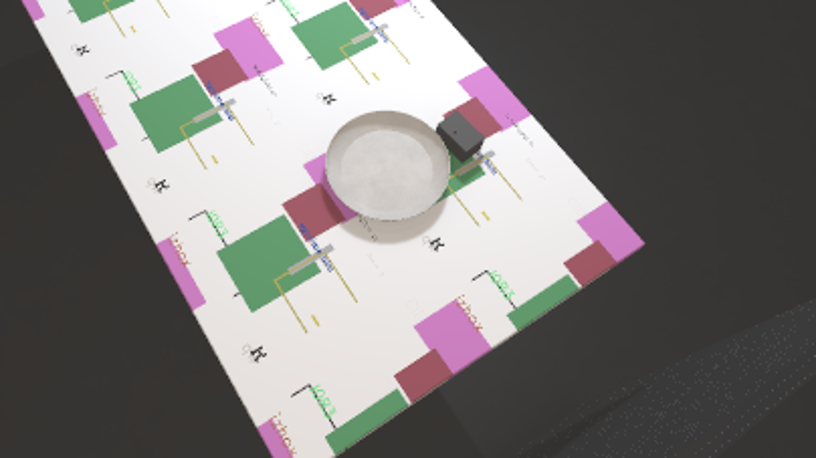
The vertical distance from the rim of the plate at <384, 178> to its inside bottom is 24mm.
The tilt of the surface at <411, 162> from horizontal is 0 deg.
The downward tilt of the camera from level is 66 deg.
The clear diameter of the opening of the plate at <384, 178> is 210mm.
